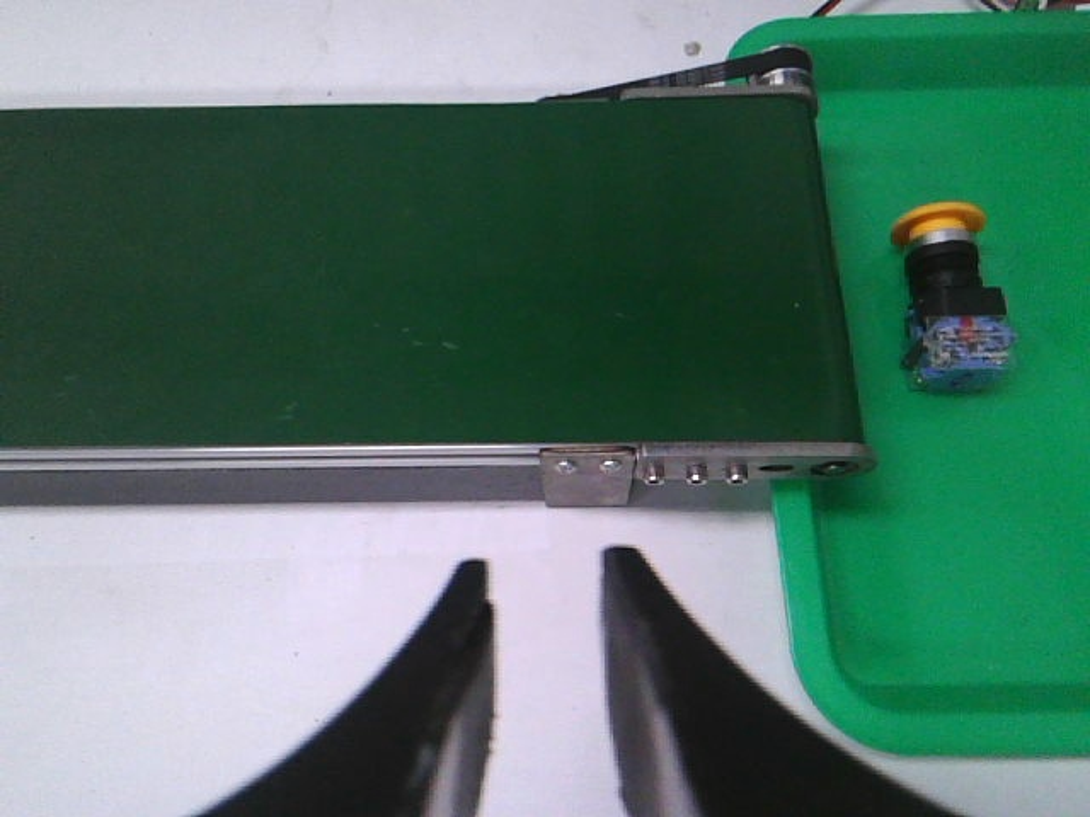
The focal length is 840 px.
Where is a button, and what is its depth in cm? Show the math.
Pixel: (952, 298)
Edge pixels: (947, 201), (960, 389)
Apparent span = sqrt((960 - 947)^2 + (389 - 201)^2) = 188 px
True span: about 7.8 cm
Distance = focal length * true span / apparent span = 840 * 7.8 / 188 = 34.9 cm
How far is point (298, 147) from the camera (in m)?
0.332
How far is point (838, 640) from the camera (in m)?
0.320
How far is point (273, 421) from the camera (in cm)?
29.0
